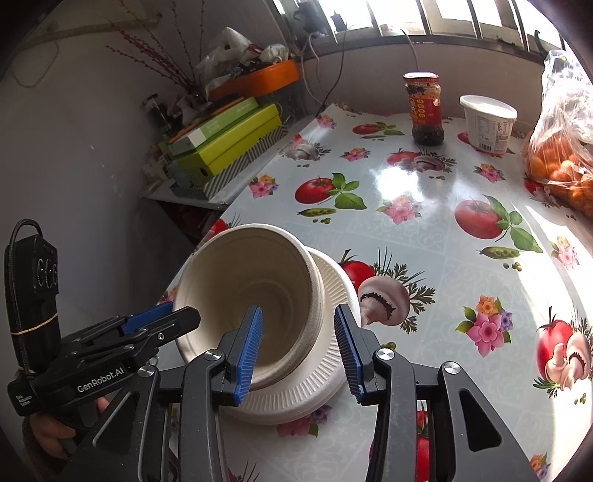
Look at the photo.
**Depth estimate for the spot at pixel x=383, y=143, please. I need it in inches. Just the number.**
15.3

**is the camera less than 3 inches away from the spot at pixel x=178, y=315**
No.

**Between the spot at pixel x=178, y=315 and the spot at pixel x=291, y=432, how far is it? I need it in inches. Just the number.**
5.2

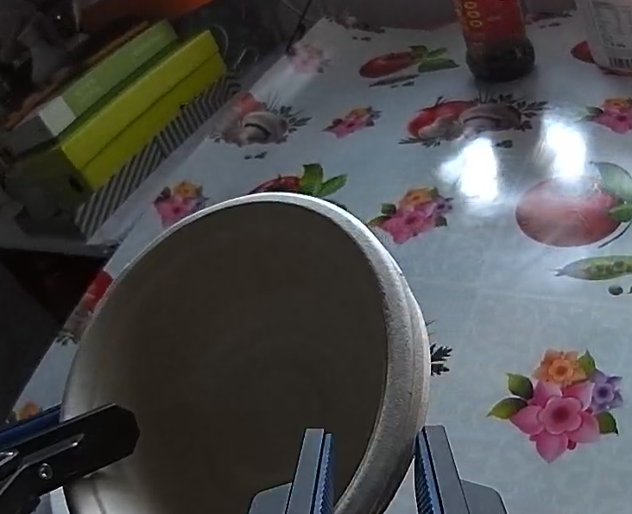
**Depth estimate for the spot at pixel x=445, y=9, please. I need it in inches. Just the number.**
26.1

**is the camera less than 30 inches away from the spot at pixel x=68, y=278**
No.

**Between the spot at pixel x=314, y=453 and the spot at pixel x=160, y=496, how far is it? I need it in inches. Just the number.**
3.8

